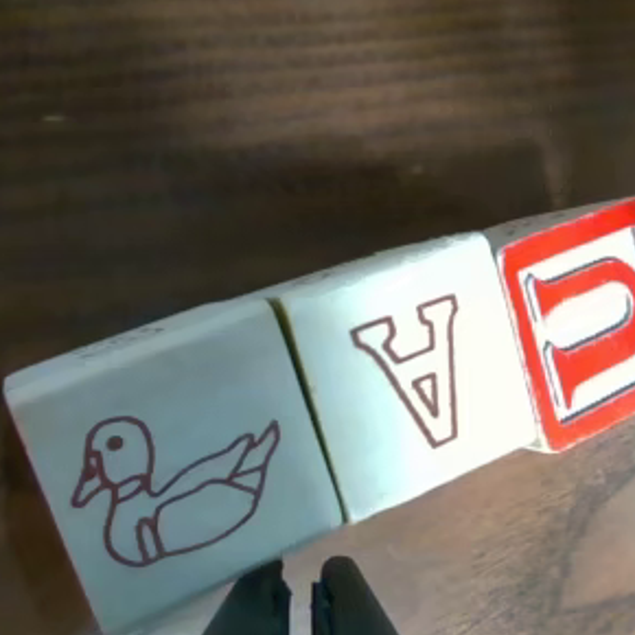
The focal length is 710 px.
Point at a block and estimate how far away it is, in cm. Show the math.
Location: (160, 417)
Endpoints: (51, 507), (305, 406)
Size in the image = sqrt((305 - 51)**2 + (507 - 406)**2) = 273 px
Physical size ~ 3.0 cm
Distance from the camera = focal length * physical size / size in the image = 710 * 3.0 / 273 = 7.8 cm
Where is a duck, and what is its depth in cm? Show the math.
Location: (171, 515)
Endpoints: (75, 489), (261, 495)
Size in the image = sqrt((261 - 75)**2 + (495 - 489)**2) = 186 px
Physical size ~ 2.0 cm
Distance from the camera = focal length * physical size / size in the image = 710 * 2.0 / 186 = 7.6 cm
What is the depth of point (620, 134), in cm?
14.2
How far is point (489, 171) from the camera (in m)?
0.130
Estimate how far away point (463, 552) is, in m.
0.129
